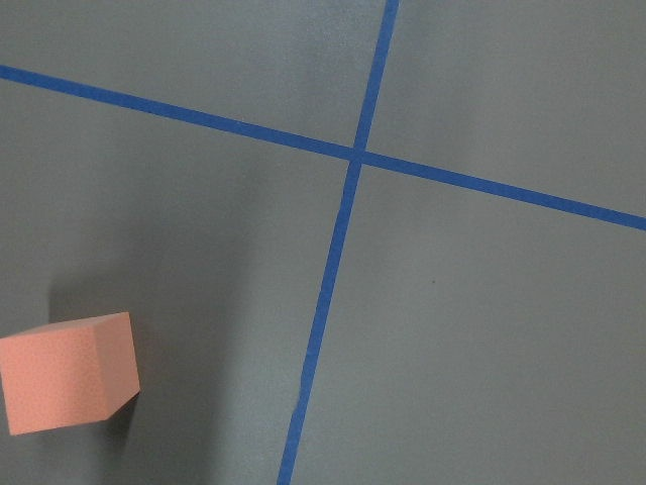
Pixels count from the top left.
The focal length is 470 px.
I need the actual distance from the spot at pixel (x=574, y=307) to the orange block located at (x=68, y=372), not the on-screen one.

Somewhere around 37 cm.

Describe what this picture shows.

A salmon-orange block sits at the lower left of a plain grey surface marked with two crossing blue lines.

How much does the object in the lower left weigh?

I can't tell its weight from the photo.

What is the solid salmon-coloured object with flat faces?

It looks like a plain block, roughly cube-shaped.

Is the distance from the camera to the spot at pixel (x=644, y=176) smaller than the distance from the camera to the orange block located at (x=68, y=372)? Reply YES or NO.

NO

